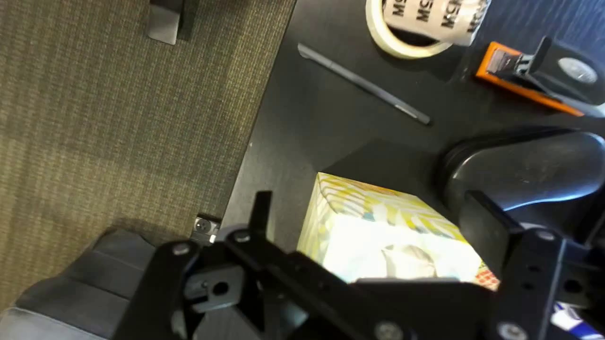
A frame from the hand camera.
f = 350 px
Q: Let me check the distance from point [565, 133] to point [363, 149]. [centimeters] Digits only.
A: 19.0
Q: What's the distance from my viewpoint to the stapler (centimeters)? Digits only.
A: 28.2
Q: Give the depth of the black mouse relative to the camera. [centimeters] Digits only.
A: 33.2
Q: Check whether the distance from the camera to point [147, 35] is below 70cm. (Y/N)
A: N.
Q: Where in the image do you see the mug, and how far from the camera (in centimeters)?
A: Mug not found.
